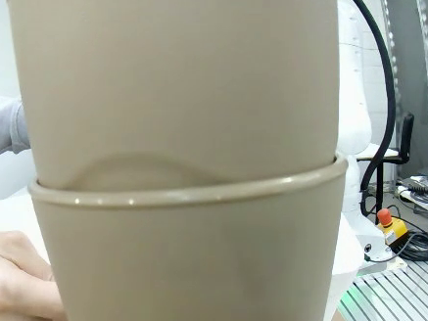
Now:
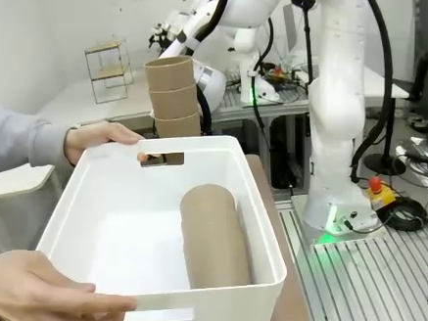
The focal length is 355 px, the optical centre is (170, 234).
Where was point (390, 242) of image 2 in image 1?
[410, 272]
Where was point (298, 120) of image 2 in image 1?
hidden
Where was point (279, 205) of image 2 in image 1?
hidden
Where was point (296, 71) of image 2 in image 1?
hidden
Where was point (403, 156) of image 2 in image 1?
[406, 191]
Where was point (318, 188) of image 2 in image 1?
hidden
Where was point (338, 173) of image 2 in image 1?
[347, 200]
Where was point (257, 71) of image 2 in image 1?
hidden
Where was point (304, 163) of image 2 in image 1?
hidden
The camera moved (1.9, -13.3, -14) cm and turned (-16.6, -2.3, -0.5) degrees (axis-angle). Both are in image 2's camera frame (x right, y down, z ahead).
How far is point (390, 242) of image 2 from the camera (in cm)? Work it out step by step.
Same point in image 1: (410, 272)
Lens distortion: too large to triangulate
Estimated depth ~ 85.8 cm
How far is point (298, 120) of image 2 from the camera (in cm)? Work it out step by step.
Same point in image 1: hidden, so can't triangulate
Estimated depth ~ 224.4 cm
